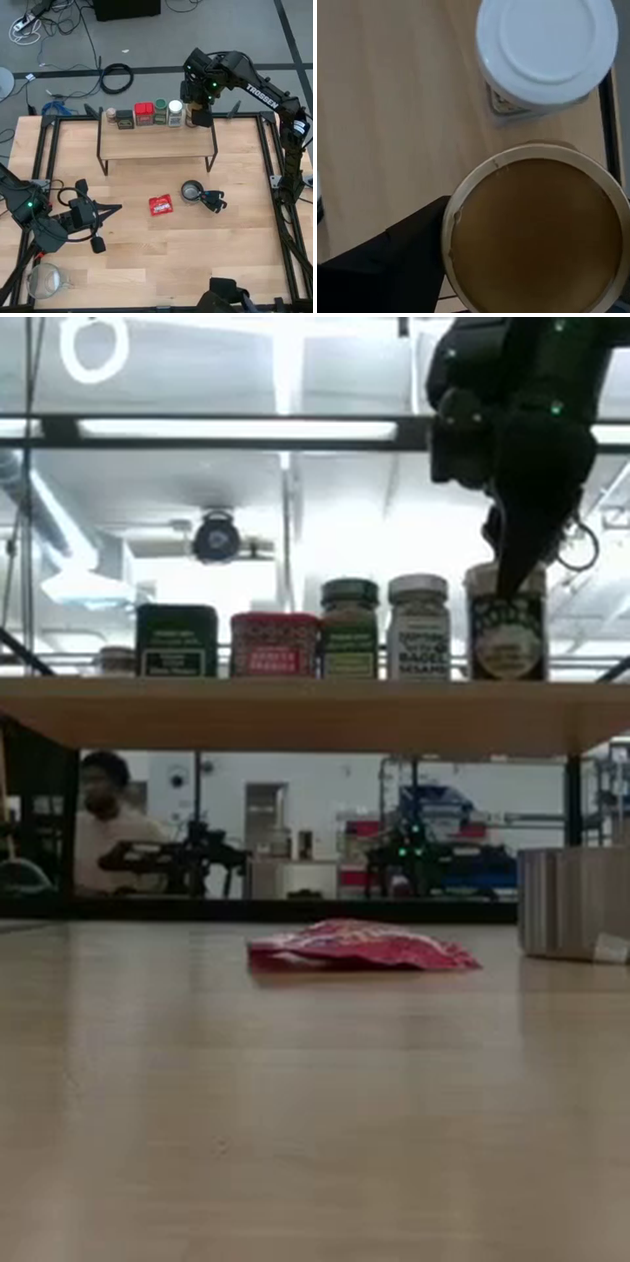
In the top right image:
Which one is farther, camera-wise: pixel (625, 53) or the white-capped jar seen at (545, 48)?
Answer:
That's pixel (625, 53).
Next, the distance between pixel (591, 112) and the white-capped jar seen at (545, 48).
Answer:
The distance is about 0.122 meters.
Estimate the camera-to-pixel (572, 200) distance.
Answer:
0.080 meters, roughly.
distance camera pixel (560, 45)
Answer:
Looks like 0.084 meters.
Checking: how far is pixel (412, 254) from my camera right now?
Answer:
Depth: 0.070 meters.
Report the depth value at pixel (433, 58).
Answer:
Roughly 0.192 meters.
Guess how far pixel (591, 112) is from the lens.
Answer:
0.190 meters or so.
